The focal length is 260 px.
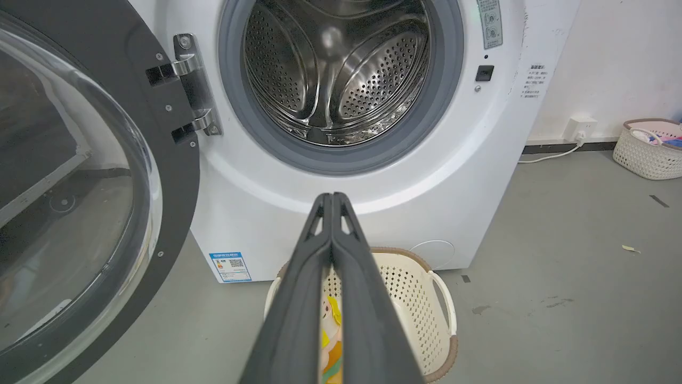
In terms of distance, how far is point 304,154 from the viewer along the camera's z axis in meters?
0.444

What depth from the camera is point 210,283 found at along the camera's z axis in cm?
65.1

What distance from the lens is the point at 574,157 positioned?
1038 mm

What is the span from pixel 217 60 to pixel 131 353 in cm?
61.8

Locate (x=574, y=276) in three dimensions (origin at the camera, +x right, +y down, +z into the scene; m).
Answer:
(0.594, 0.224, 0.623)

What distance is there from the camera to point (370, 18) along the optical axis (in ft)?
1.980

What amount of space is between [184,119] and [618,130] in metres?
1.553

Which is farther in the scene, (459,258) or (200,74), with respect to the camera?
(459,258)

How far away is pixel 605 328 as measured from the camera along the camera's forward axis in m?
0.519

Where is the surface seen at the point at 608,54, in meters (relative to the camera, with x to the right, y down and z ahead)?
(0.942, -0.462, 0.833)

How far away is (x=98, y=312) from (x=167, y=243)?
0.400 ft

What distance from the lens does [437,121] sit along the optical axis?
408mm

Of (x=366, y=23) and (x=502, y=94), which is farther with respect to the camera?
(x=366, y=23)

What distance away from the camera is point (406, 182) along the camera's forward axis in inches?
18.60

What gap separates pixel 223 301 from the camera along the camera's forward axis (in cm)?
61.1

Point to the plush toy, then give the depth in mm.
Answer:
(333, 320), 456 mm

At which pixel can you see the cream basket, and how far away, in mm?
(409, 287), 544 mm

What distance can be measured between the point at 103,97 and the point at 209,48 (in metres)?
0.184

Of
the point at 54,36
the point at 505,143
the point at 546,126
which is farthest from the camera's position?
the point at 546,126
